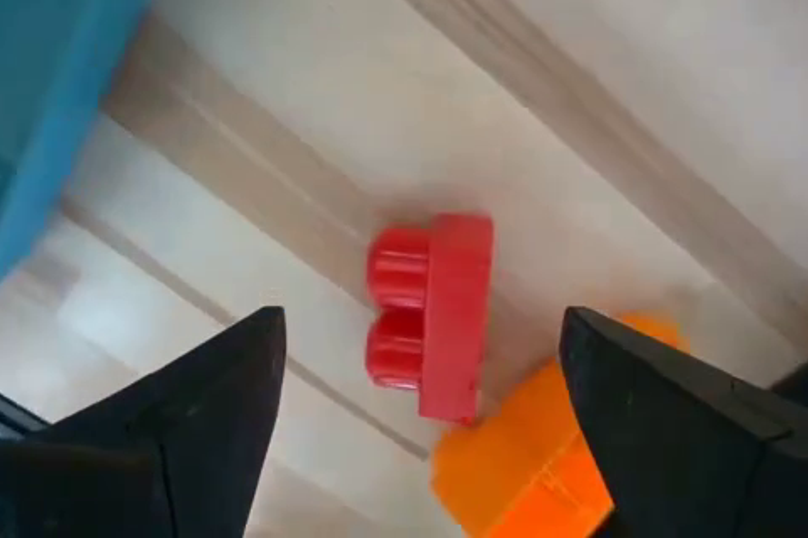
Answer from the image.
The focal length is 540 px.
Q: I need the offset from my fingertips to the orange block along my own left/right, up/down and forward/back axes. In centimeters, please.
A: Right: 3.5 cm; down: 7.8 cm; forward: 3.6 cm.
